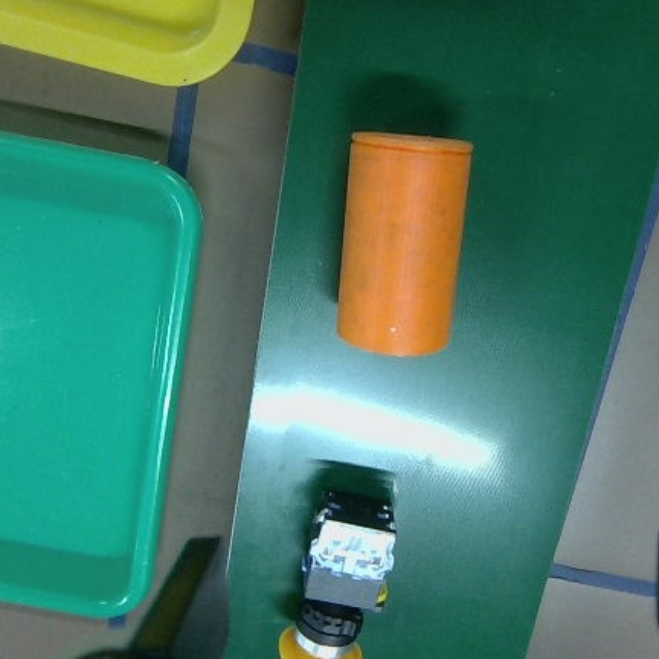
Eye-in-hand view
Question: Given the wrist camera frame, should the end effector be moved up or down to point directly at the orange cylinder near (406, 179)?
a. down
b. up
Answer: b

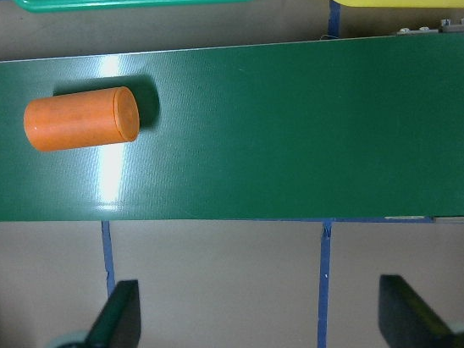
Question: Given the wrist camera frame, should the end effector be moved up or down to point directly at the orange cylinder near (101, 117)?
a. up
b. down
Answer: a

